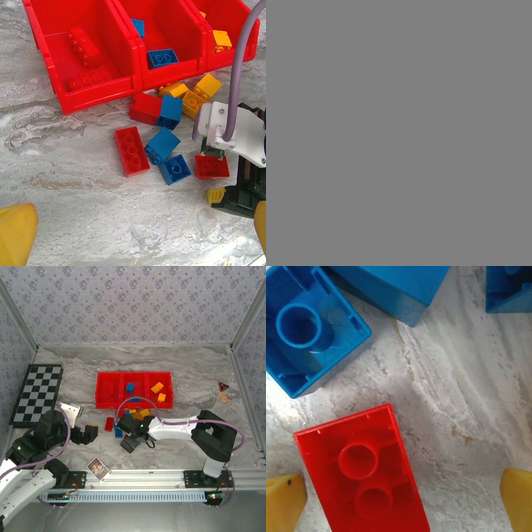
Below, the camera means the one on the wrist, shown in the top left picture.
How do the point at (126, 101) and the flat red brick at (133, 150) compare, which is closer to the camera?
The flat red brick at (133, 150) is closer to the camera.
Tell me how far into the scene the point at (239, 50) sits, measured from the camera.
The point at (239, 50) sits about 16.9 centimetres away.
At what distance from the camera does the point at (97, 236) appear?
About 26.5 centimetres.
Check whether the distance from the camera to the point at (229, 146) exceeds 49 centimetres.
No
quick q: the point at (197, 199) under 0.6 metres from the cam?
Yes
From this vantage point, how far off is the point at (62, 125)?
That's 31.5 centimetres.
